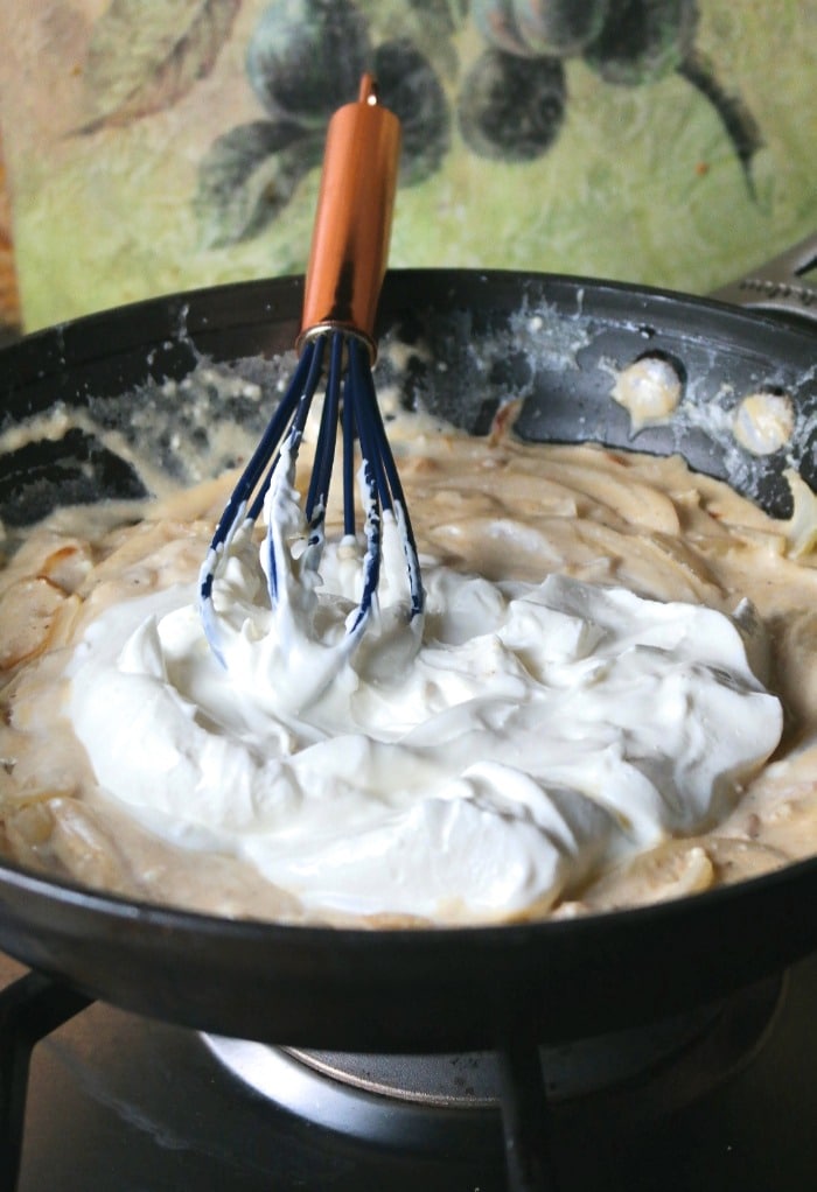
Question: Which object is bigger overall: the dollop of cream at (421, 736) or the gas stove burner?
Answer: dollop of cream

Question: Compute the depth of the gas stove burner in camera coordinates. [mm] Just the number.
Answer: 457

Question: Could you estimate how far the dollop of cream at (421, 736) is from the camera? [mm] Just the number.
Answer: 470

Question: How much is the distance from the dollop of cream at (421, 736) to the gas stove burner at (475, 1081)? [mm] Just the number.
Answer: 83

